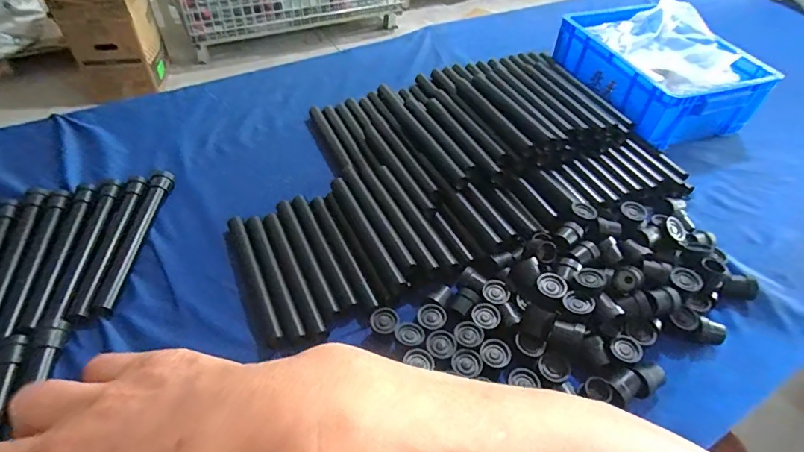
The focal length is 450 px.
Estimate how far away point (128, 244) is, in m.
0.63
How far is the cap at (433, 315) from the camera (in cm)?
56.2
